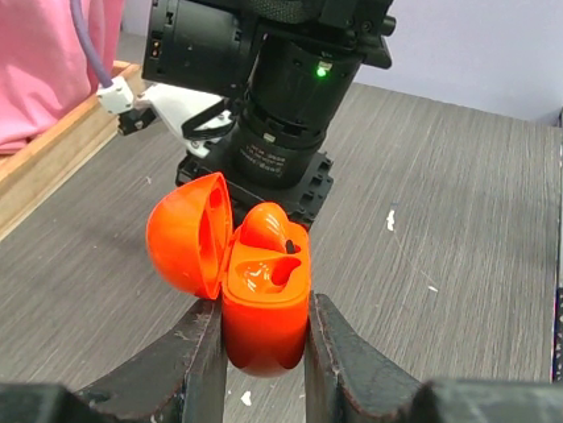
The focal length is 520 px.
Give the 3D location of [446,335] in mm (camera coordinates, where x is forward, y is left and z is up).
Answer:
(392, -126, -95)

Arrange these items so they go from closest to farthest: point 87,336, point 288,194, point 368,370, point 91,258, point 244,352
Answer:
1. point 368,370
2. point 244,352
3. point 288,194
4. point 87,336
5. point 91,258

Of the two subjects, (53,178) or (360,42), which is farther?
(53,178)

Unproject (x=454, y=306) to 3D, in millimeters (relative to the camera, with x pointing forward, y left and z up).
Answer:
(416, -139, -77)

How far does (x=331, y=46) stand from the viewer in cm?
28.0

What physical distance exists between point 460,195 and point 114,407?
1.699 ft

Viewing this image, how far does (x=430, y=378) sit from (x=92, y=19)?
0.46 metres

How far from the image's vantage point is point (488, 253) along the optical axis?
1.540 ft

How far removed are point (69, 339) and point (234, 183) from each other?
17.1 centimetres

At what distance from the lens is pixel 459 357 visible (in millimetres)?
376

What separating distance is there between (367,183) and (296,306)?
0.44 m

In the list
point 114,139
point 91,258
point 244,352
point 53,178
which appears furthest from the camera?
point 114,139

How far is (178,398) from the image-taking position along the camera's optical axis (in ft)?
0.23

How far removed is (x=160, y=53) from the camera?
0.874 ft

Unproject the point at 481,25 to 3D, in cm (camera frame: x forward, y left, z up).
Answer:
(69.1, -26.1, 24.2)

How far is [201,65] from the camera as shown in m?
0.27

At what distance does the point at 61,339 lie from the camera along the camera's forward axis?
0.37 meters

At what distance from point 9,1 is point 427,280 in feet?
1.51

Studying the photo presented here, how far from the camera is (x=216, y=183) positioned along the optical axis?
13.4 cm

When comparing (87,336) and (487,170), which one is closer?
(87,336)

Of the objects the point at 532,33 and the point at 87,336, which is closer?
the point at 87,336

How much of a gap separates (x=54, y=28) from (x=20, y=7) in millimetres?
34

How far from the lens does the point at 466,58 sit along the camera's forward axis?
0.72 m
